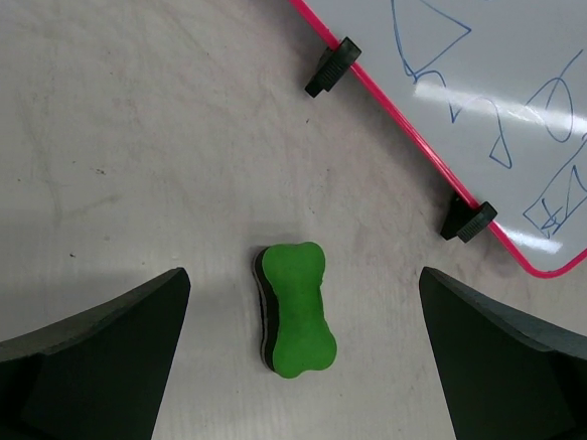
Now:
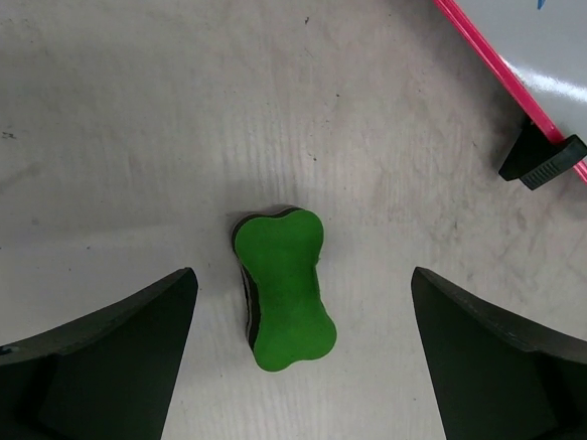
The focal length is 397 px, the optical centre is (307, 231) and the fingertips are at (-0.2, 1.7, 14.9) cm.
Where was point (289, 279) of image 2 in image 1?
[301, 295]
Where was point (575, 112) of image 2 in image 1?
[483, 188]
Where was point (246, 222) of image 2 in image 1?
[268, 248]
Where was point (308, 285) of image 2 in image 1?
[315, 302]
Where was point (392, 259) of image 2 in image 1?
[371, 296]
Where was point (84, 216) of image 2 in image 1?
[143, 238]
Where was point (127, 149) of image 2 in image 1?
[182, 191]
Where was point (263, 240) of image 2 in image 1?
[282, 260]
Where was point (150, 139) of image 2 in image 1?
[199, 185]
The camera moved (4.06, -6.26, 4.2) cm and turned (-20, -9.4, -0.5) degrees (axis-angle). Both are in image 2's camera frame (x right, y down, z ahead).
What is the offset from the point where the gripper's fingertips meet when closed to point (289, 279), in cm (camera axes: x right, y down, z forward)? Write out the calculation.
In image 1: (301, 295)
Lens distortion: small
With the camera's turn undone = (301, 295) rotated by (20, 9.4, 0.5) degrees = (367, 155)
Shift in y = 155 - 279 = -124 px
Pixels from centre = 155 - 231 = -76 px
Depth = (focal length · move down - pixels from centre · move ahead) / shift = (397 · (-6.26) - (-76) · 4.2) / (-124) = (-2485.22 - (-319.2)) / (-124) = -2166.02 / (-124) = 17.5 cm
Right of the camera = (x - centre x) · depth / focal length = (289 - 307) · 17.5 / 397 = -0.8 cm
Down from the camera = (y - centre y) · depth / focal length = (279 - 231) · 17.5 / 397 = 2.1 cm
From the fingertips = (right, down, depth) - fingertips = (-0.8, 2.1, 17.5) - (-0.2, 1.7, 14.9) = (-0.6, 0.4, 2.6) cm
Would closing now pinch that exact spot? no
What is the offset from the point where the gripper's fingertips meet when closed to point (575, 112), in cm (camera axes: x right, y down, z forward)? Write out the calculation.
In image 1: (483, 188)
Lens distortion: small
With the camera's turn undone = (483, 188) rotated by (20, 9.4, 0.5) degrees = (596, 25)
Shift in y = 25 - 112 = -87 px
Pixels from centre = 25 - 231 = -206 px
Depth = (focal length · move down - pixels from centre · move ahead) / shift = (397 · (-6.26) - (-206) · 4.2) / (-87) = (-2485.22 - (-865.2)) / (-87) = -1620.02 / (-87) = 18.6 cm
Right of the camera ≈ 12.8 cm
Down from the camera ≈ -5.7 cm
From the fingertips = (right, down, depth) - fingertips = (12.8, -5.7, 18.6) - (-0.2, 1.7, 14.9) = (13.0, -7.4, 3.7) cm
Would closing now pinch that exact spot? no
